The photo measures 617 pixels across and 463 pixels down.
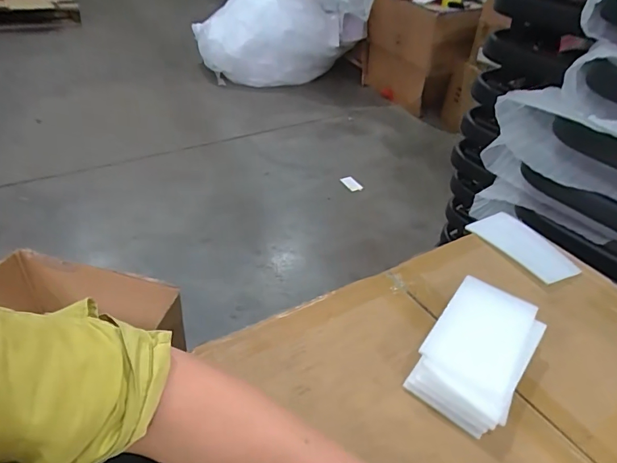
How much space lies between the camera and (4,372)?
197 mm

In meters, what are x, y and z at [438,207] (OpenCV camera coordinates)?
(0.495, -0.092, 1.641)

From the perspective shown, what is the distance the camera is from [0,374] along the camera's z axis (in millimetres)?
195

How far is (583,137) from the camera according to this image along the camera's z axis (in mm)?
650

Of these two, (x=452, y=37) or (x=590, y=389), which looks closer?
(x=590, y=389)

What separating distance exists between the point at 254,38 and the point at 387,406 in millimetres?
2340

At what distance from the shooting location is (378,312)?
0.498 meters

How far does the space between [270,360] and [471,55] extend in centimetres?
229.9

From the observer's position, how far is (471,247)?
61.9cm

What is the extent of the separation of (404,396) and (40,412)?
1.032ft

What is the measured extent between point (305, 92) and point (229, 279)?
1639 millimetres

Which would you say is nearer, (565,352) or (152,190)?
(565,352)

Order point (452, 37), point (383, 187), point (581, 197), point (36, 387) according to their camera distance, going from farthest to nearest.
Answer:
point (452, 37) → point (383, 187) → point (581, 197) → point (36, 387)

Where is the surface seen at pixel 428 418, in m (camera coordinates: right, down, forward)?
(0.111, 0.173, 0.399)

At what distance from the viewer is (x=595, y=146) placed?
25.23 inches

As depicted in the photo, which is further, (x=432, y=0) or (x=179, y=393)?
(x=432, y=0)

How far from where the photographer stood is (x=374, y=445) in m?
0.379

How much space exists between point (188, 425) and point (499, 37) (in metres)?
0.887

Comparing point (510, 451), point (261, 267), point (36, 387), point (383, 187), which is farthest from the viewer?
point (383, 187)

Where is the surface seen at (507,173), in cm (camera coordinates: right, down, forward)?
(38.1, -11.0, 82.3)

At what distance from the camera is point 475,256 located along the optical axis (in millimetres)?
600

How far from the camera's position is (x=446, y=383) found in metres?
0.386

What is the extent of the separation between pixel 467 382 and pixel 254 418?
20.5cm
